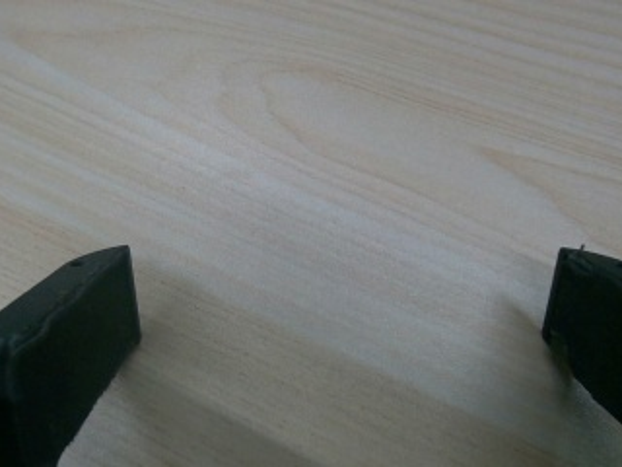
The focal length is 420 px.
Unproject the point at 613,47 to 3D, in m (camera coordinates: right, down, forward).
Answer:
(0.103, -0.063, 0.145)

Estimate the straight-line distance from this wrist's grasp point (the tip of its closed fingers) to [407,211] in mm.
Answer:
23

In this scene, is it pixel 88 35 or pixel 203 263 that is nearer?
pixel 203 263

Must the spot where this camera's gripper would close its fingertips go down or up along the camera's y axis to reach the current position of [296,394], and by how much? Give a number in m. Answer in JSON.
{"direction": "down", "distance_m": 0.029}

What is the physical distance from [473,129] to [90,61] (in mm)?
124

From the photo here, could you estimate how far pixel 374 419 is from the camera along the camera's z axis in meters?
0.090

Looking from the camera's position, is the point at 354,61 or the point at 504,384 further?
the point at 354,61

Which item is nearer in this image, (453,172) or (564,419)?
(564,419)

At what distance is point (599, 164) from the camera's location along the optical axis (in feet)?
0.400

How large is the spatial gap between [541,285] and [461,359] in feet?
0.095

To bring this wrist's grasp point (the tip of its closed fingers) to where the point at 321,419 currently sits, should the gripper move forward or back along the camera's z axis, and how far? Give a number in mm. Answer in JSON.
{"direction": "back", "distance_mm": 22}

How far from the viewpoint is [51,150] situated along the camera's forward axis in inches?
4.72

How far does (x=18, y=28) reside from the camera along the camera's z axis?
0.470ft

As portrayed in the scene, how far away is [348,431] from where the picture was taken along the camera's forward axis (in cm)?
8.9

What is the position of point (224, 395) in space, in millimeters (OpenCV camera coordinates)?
(-19, 35, 92)

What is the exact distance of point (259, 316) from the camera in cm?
10.0

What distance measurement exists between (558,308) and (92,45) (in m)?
0.156

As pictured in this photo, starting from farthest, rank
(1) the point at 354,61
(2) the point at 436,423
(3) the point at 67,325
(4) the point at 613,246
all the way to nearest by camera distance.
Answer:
(1) the point at 354,61 > (4) the point at 613,246 > (2) the point at 436,423 > (3) the point at 67,325

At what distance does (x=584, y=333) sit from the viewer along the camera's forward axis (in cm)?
7.8

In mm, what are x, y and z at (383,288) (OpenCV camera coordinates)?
(18, 14, 104)

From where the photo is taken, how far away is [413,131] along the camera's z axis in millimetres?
126

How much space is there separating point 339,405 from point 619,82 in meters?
0.135

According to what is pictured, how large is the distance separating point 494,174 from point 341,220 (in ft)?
0.152

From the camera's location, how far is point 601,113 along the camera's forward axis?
13.1 centimetres

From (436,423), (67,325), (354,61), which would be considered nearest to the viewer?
(67,325)

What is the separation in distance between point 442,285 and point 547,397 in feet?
0.107

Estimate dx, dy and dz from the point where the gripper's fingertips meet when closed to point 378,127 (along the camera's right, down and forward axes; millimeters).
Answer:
(13, -38, 14)
